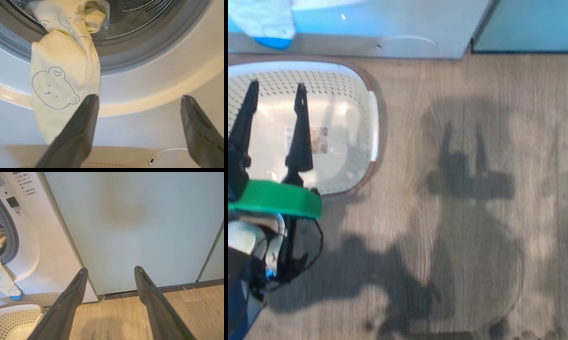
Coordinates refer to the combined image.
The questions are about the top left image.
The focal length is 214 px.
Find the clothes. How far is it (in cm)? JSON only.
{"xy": [65, 66], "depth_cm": 29.7}
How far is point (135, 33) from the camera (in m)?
0.312
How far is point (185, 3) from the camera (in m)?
0.265
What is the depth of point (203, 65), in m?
0.317
